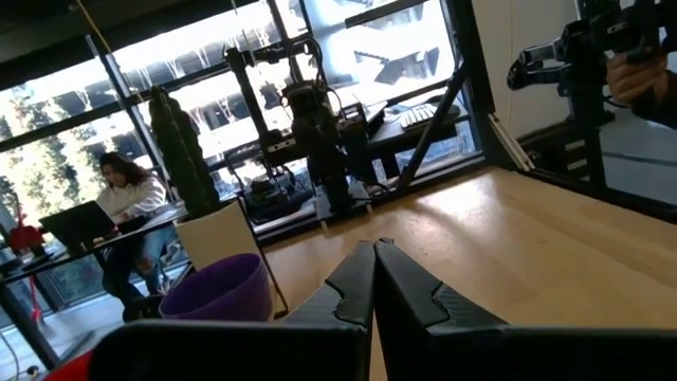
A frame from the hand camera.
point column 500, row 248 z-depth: 47 centimetres.
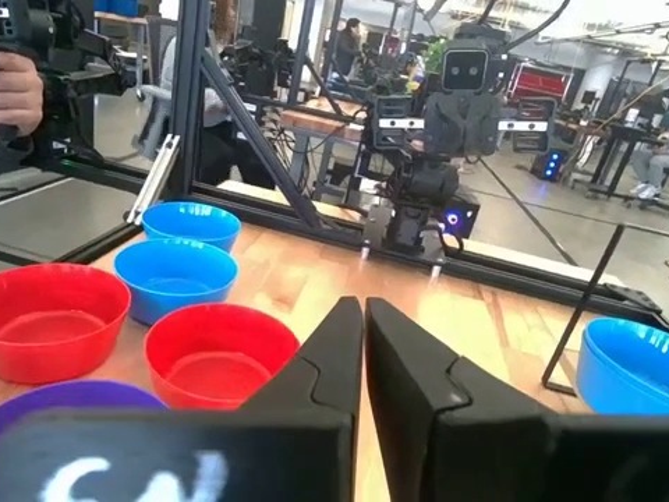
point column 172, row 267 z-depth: 43 centimetres.
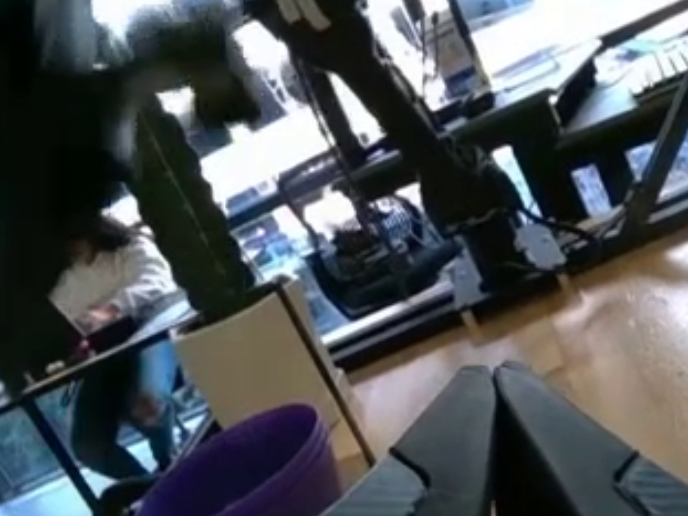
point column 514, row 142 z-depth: 115 centimetres.
